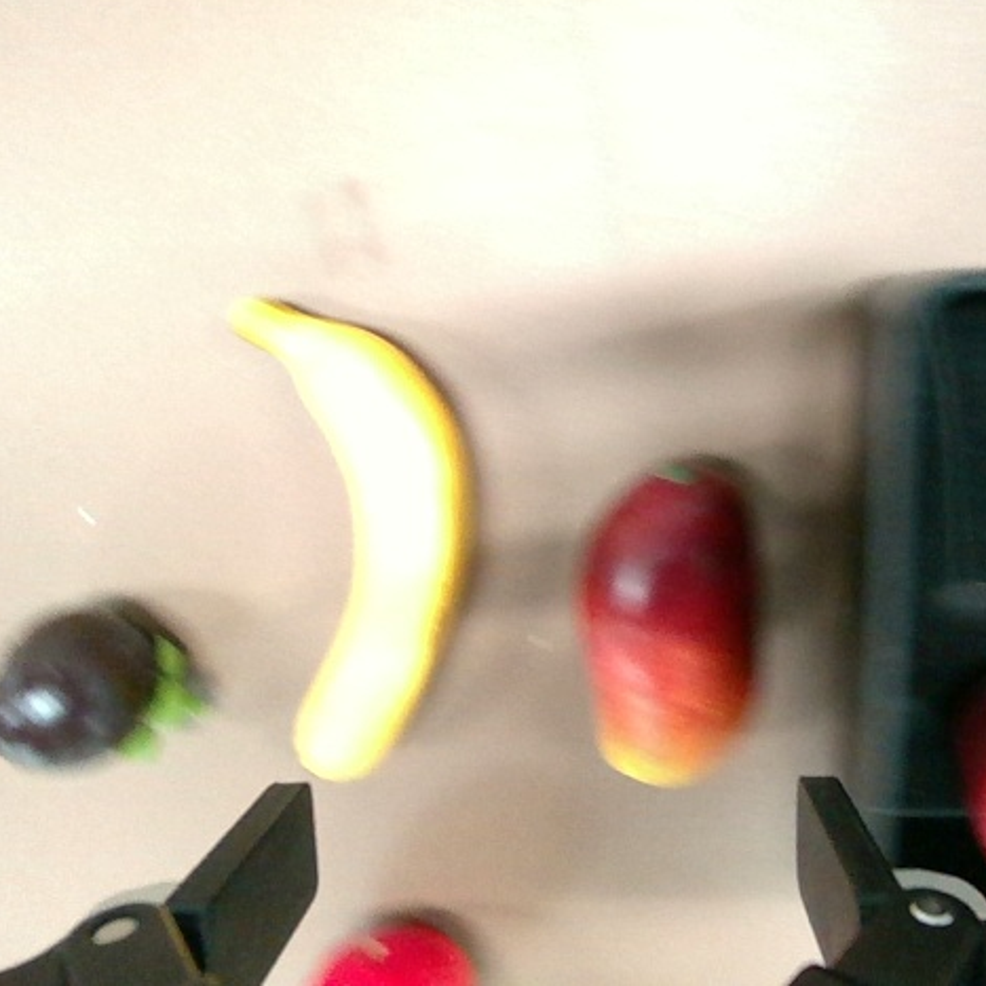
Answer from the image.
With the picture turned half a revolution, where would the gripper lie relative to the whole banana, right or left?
left

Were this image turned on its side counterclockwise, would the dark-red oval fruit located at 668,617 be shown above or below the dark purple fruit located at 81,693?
above

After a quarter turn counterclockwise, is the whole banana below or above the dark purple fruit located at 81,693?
above

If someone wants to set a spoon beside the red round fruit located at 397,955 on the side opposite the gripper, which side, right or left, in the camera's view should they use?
left

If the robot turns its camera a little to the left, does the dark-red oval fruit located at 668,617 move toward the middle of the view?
no

